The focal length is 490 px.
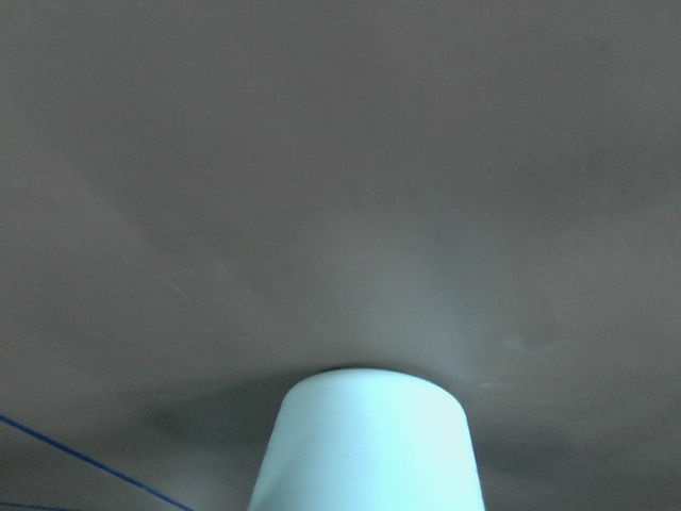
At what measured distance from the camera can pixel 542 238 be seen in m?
0.096

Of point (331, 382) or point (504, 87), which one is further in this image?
point (331, 382)

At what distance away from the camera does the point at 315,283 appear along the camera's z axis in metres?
0.117

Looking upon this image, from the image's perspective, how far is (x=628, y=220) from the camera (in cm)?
8.9

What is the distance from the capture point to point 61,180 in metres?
0.102

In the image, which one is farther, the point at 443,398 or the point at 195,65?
the point at 443,398

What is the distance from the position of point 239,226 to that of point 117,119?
0.101 feet

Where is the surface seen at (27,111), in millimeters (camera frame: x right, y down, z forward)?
(-57, -27, 89)

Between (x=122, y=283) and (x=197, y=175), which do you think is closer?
(x=197, y=175)

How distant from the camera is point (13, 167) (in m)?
0.101

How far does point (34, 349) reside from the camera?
168 mm

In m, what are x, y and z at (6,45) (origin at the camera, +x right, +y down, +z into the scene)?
(-0.054, -0.034, 0.079)

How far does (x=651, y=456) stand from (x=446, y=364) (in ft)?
0.287

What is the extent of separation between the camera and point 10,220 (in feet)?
0.377

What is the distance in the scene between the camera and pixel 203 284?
12.4 cm

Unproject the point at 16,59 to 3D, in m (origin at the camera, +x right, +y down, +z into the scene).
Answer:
(-0.053, -0.033, 0.081)

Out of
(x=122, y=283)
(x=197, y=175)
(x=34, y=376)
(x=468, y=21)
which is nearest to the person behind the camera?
(x=468, y=21)

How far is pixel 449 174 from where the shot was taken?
8.7 cm

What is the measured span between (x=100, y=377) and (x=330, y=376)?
0.093 m

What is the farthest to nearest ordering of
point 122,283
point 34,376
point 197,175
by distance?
point 34,376
point 122,283
point 197,175

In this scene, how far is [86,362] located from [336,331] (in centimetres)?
9.6

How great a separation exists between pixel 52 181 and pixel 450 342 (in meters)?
0.099

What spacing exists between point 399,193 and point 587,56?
3.7 cm
